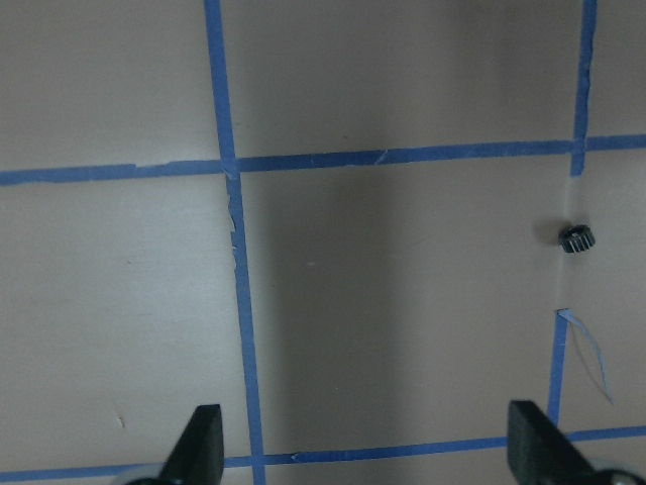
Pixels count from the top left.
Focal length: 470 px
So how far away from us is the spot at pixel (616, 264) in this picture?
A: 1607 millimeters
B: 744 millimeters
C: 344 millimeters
C: 344 millimeters
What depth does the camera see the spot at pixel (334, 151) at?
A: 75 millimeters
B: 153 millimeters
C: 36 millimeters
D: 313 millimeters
D: 313 millimeters
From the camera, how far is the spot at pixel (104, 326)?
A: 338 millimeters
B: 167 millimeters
A: 338 millimeters
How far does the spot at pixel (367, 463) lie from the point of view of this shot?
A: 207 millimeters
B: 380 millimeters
B: 380 millimeters
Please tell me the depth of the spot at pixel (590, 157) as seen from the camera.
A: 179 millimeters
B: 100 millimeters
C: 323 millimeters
C: 323 millimeters
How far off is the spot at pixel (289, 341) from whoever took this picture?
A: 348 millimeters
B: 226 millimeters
A: 348 millimeters
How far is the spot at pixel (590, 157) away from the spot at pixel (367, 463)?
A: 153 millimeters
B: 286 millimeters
B: 286 millimeters
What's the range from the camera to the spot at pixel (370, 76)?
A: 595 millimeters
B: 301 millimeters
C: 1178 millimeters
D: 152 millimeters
B: 301 millimeters
